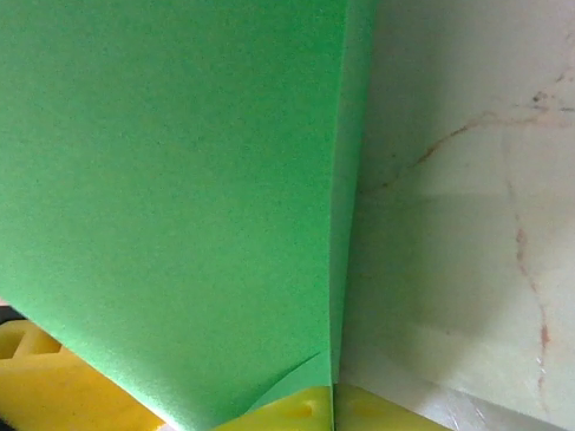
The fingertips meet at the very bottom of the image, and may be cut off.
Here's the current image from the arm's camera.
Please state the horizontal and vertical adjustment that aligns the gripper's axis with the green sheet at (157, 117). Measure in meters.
0.033 m left and 0.055 m up
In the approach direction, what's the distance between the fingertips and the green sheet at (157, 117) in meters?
0.018 m
